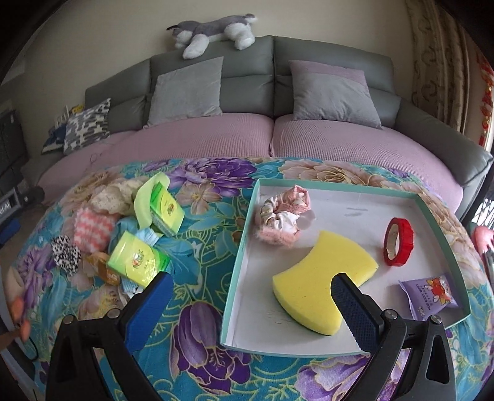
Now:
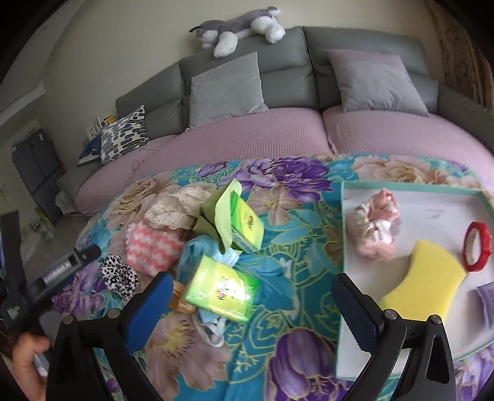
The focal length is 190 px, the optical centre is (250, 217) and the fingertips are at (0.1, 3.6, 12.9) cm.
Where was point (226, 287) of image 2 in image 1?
[140, 258]
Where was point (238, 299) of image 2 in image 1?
[149, 270]
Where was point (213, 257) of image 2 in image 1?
[135, 235]
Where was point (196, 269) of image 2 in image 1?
[117, 242]
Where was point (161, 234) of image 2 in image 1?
[102, 218]
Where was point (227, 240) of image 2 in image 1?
[146, 221]
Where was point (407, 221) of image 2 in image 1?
[322, 216]
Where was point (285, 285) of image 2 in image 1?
[193, 264]
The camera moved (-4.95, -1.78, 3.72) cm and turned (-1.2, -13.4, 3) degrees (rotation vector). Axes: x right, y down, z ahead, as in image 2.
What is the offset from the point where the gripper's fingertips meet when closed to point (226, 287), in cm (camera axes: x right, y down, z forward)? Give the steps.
Same point in image 1: (140, 258)
Lens distortion: too large to triangulate
Estimated depth ≈ 15.9 cm
Right of the camera ≈ -2.1 cm
Down from the camera ≈ 6.1 cm
From the fingertips = (right, down, depth) - fingertips = (-2.1, 6.1, 15.9) - (0.1, 3.6, 12.9) = (-2.2, 2.5, 3.0) cm
Between the fingers? no
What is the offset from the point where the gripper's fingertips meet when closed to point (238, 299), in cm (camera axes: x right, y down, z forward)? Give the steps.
Same point in image 1: (149, 270)
Lens distortion: too large to triangulate
Estimated depth ≈ 16.0 cm
Right of the camera ≈ -1.1 cm
Down from the camera ≈ 7.4 cm
From the fingertips = (right, down, depth) - fingertips = (-1.1, 7.4, 16.0) - (0.1, 3.6, 12.9) = (-1.2, 3.8, 3.1) cm
Between the fingers? no
